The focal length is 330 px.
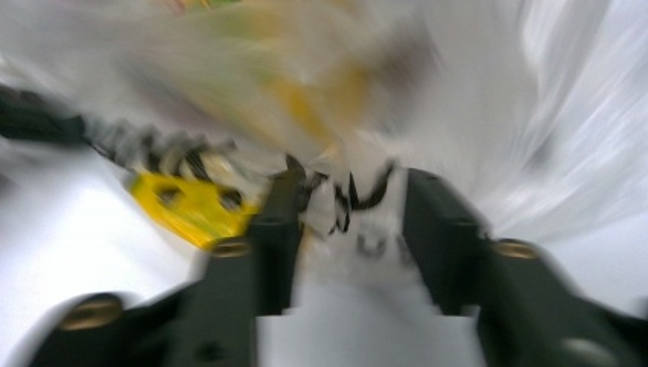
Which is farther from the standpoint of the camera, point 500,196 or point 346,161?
point 346,161

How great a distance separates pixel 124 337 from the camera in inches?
2.08

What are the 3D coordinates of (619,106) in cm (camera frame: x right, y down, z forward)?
(11.6, -3.0, 12.9)

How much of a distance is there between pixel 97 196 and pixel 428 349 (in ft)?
0.556

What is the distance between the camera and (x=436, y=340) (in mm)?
103

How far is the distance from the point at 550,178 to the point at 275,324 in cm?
11.2

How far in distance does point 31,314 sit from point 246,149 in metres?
0.118

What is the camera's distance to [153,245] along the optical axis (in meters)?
0.149

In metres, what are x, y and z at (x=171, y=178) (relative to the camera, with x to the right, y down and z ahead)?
(-0.068, -0.002, 0.150)

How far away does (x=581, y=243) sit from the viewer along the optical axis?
10.8 centimetres

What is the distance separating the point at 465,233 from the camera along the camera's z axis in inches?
2.71

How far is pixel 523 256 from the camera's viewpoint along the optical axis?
64 millimetres

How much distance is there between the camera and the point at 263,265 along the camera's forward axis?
2.89 inches

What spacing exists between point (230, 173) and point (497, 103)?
11.7 cm

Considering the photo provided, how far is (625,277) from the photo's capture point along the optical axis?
0.101 meters

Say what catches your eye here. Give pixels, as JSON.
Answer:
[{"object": "blurred printed film", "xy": [359, 222]}]

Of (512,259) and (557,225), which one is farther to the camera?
(557,225)

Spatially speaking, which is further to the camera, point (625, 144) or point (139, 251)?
point (139, 251)
